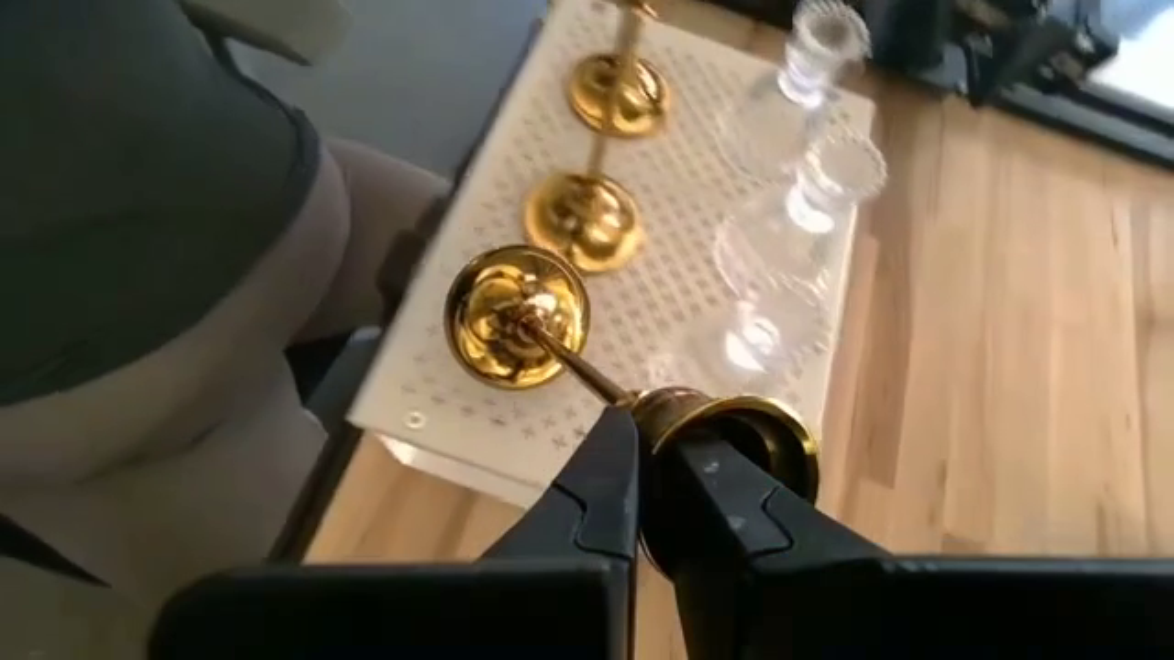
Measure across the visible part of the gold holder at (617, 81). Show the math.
Physical span ~ 5.4 cm
Opposite edges: (573, 69), (657, 69)
Span in the image = 657 - 573 = 84 px
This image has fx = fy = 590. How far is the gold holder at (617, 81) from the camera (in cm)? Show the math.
Distance = focal length * physical span / span in the image = 590 * 5.4 / 84 = 37.9 cm
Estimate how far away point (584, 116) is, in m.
0.367
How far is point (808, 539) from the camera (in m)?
0.061
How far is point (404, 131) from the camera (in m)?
1.363
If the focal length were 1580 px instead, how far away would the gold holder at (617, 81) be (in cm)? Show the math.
Distance = focal length * physical span / span in the image = 1580 * 5.4 / 84 = 101.6 cm
